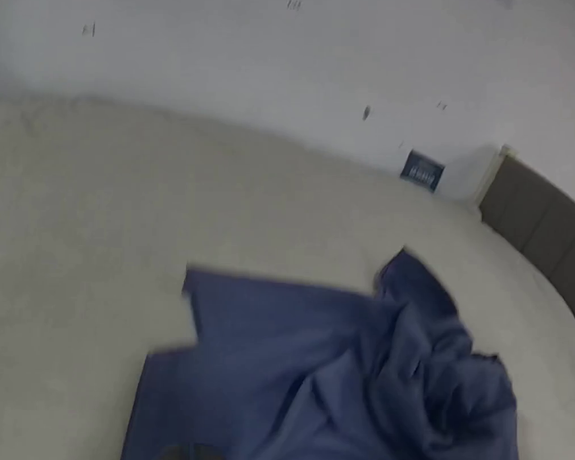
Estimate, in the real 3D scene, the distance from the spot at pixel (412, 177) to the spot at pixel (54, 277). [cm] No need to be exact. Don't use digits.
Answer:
one hundred twenty-eight centimetres
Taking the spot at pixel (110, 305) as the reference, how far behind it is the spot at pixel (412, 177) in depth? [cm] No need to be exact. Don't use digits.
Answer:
one hundred three centimetres
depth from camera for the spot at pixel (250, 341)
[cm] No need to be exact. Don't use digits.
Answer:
twenty-six centimetres
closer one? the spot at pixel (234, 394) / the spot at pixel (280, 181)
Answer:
the spot at pixel (234, 394)
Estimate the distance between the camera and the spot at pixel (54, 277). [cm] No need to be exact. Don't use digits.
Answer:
twenty-four centimetres
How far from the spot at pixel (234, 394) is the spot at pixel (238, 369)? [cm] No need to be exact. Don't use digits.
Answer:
two centimetres
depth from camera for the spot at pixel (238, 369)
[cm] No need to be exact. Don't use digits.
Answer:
twenty-three centimetres
